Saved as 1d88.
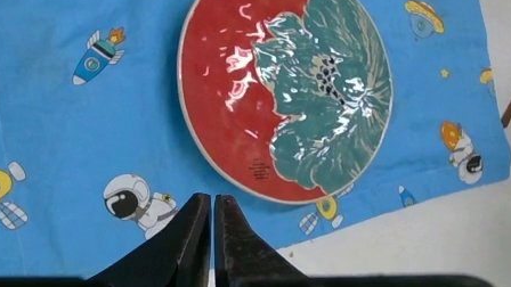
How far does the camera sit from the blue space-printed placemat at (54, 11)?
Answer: ~0.333 m
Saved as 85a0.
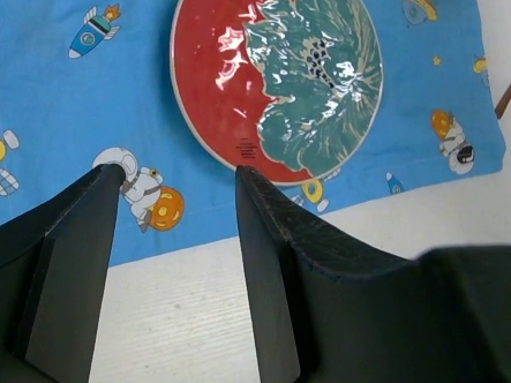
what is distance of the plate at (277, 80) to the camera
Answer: ~0.407 m
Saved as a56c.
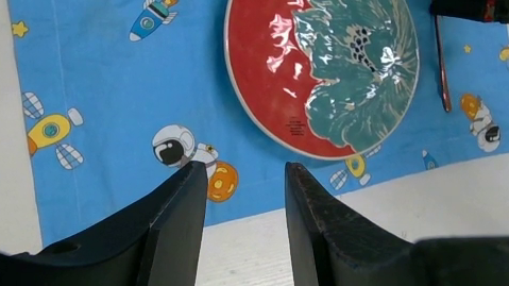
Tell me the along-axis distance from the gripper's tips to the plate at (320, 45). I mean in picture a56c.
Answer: ~0.235 m
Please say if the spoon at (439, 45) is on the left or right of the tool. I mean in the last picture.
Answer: right
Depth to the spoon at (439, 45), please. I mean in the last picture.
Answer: ~0.473 m
